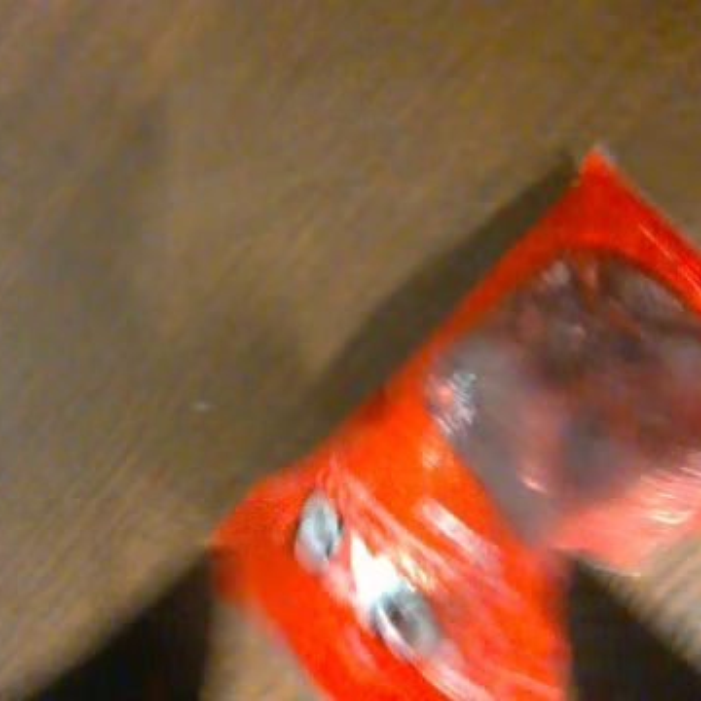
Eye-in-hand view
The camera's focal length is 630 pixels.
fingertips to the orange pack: 0.101 m.
